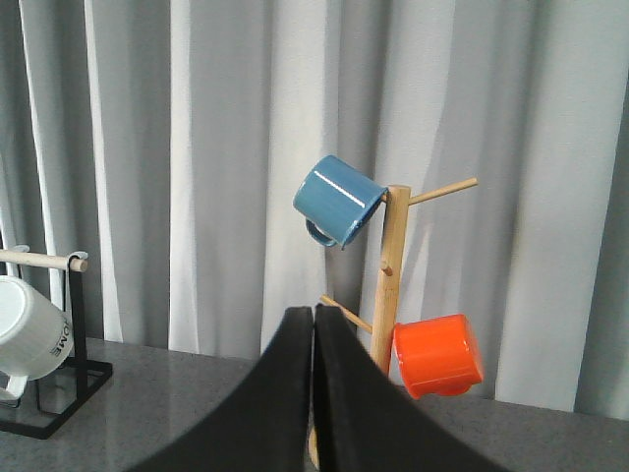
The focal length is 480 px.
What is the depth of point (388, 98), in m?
0.565
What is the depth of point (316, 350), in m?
0.091
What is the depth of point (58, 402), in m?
0.562
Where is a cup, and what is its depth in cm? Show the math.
Position in the image: (337, 199)
Edge pixels: (302, 183), (365, 223)
Size in pixels = √((365 - 302)² + (223 - 183)²) = 75 px
Real size ≈ 7.1 cm
Distance = focal length · real size / size in pixels = 480 · 7.1 / 75 = 45.4 cm
